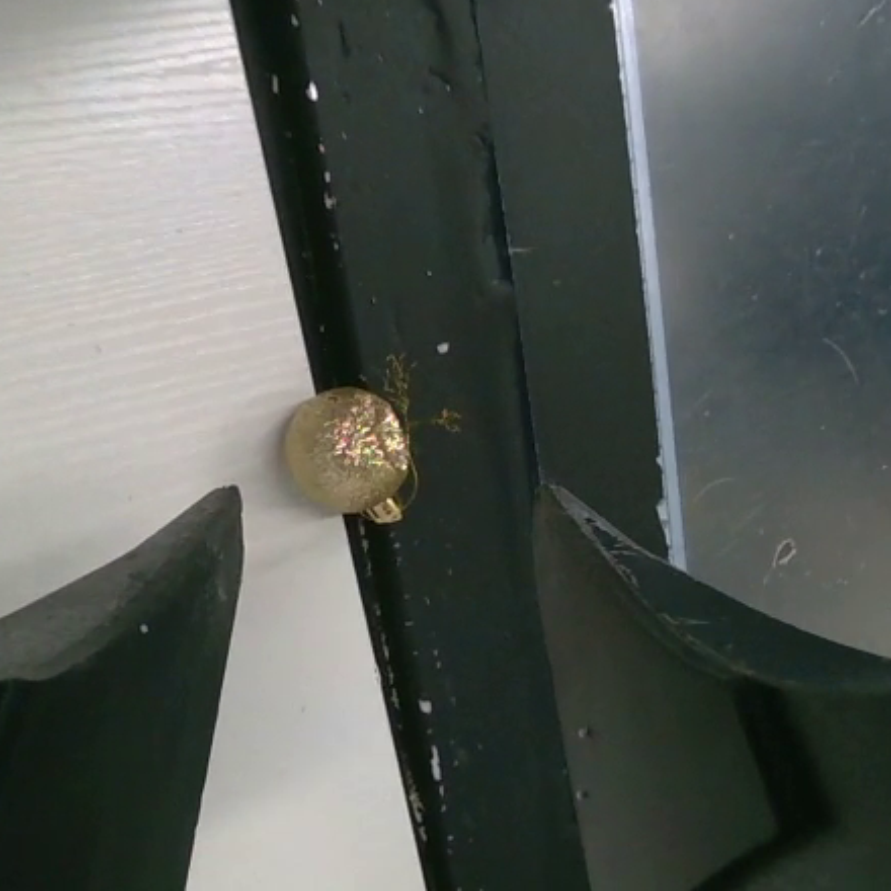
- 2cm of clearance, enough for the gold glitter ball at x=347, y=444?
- No
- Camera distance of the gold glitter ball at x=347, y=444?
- About 23.5cm from the camera.
